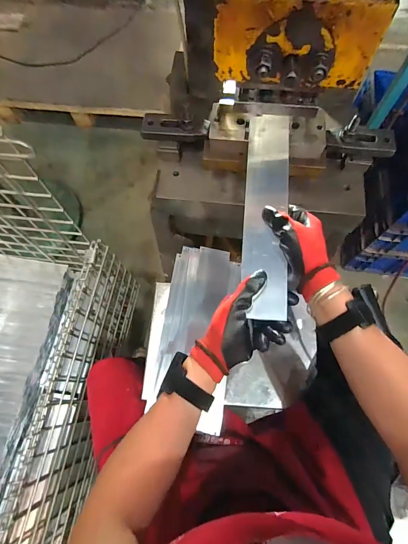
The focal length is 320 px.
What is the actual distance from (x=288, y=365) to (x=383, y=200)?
0.644 m

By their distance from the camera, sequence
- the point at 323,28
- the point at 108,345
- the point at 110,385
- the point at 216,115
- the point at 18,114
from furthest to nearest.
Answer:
1. the point at 18,114
2. the point at 108,345
3. the point at 110,385
4. the point at 216,115
5. the point at 323,28

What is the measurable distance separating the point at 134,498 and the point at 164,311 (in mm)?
338

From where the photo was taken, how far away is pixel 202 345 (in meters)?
0.393

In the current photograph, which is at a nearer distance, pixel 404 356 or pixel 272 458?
pixel 404 356

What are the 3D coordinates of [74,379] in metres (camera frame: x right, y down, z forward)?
(-0.311, 0.257, 0.763)

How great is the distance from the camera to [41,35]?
5.030 feet

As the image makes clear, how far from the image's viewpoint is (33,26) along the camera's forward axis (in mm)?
1502

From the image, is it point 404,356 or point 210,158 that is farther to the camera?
point 210,158

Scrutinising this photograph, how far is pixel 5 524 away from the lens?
0.564 metres

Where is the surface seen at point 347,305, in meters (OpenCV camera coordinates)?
(0.172, 0.040, 0.382)

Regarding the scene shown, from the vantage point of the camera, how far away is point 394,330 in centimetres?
112.7

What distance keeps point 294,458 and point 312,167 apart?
0.462 meters

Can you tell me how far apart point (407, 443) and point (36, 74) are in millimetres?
1748

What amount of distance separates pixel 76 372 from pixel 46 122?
124.0cm

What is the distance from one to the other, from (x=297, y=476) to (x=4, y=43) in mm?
2017

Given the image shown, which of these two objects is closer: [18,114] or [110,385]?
[110,385]

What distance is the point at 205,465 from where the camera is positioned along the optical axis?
0.475 m

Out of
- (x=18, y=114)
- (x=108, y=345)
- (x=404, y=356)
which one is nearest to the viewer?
(x=404, y=356)

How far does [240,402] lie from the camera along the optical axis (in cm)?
57.5

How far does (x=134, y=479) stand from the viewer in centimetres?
33.6

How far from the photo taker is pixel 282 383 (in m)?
0.587

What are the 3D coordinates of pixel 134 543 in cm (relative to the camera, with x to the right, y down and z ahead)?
(-6.9, 27.1, 31.8)
